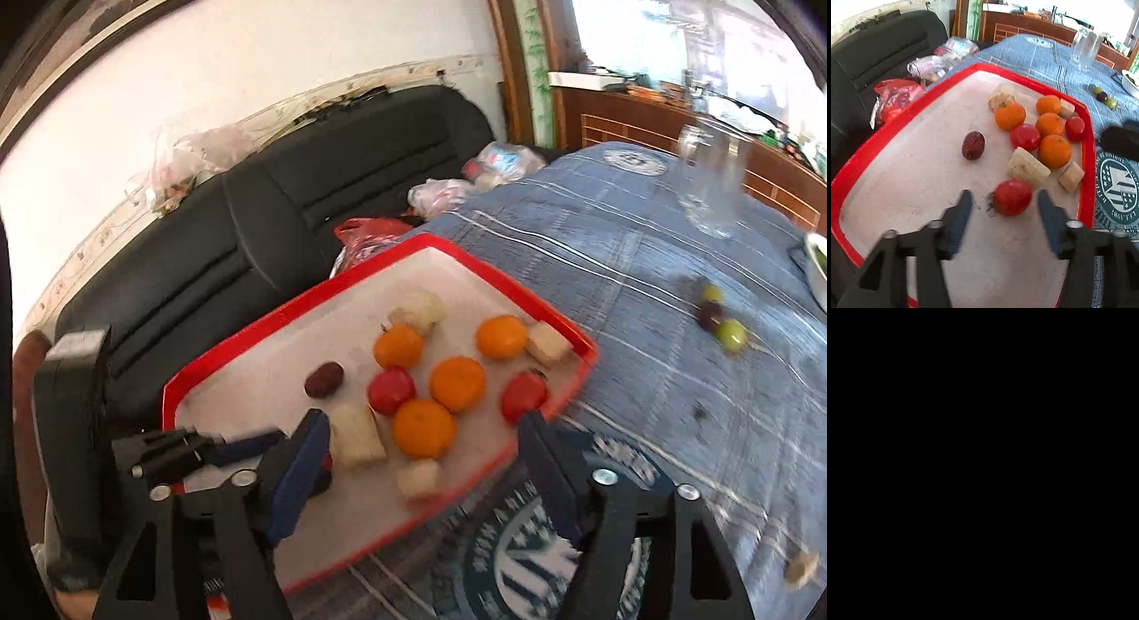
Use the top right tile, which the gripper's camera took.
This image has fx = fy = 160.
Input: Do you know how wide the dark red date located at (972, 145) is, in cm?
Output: 2.1 cm
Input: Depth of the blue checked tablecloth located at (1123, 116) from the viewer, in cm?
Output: 29.8 cm
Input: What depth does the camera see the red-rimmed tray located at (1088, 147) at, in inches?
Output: 6.9 in
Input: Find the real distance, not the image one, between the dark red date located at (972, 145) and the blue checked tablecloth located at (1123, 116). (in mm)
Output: 356 mm
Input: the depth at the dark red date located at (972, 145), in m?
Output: 0.143 m
